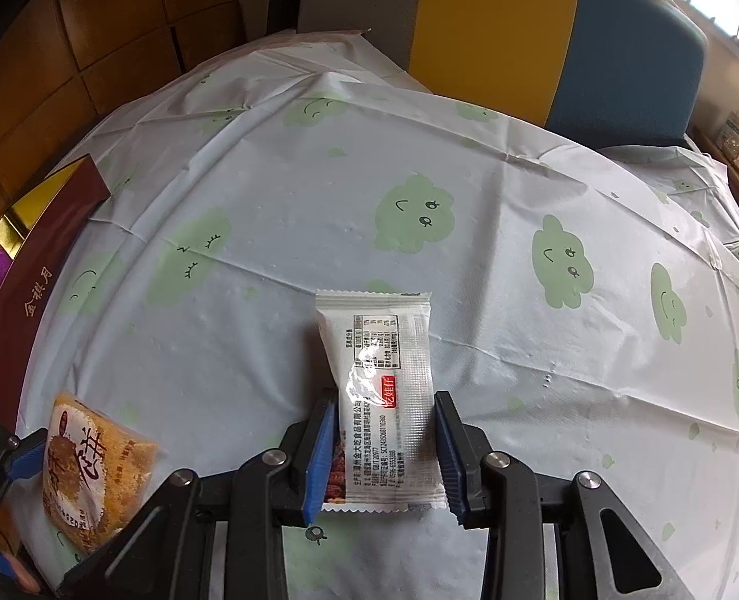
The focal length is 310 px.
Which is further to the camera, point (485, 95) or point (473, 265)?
point (485, 95)

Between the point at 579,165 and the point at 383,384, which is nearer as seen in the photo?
the point at 383,384

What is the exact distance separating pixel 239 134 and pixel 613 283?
1.012 ft

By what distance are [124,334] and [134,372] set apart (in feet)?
0.086

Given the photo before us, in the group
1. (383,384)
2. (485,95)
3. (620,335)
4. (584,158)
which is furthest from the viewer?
(485,95)

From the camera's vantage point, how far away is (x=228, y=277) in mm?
151

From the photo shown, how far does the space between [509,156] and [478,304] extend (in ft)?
0.468

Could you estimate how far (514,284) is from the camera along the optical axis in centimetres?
15.1

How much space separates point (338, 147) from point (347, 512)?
0.219 m

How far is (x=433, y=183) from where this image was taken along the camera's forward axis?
189 mm

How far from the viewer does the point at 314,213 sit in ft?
0.570

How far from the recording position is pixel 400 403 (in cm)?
10.8

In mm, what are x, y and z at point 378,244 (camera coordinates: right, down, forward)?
(5, -29, 163)

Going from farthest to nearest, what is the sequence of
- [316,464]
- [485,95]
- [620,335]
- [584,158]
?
[485,95] → [584,158] → [620,335] → [316,464]

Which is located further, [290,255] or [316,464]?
[290,255]

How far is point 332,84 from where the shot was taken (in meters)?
0.263

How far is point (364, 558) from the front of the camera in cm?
8.7

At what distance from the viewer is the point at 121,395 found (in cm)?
11.6

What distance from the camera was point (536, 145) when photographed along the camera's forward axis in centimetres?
22.3

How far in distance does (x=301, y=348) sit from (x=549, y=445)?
0.117 m

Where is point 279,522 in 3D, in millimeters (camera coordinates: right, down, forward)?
(-23, 54, 61)

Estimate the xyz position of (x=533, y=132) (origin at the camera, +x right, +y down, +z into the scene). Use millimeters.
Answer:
(154, -164, 239)
